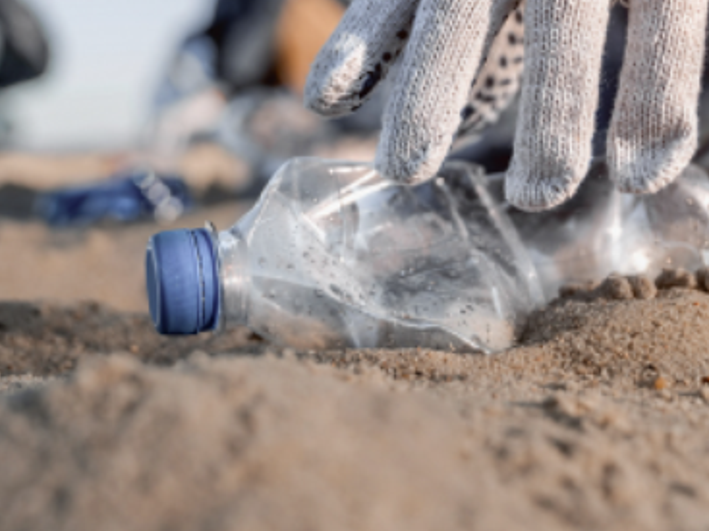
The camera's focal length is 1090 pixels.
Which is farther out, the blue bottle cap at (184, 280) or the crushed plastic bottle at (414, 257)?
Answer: The crushed plastic bottle.
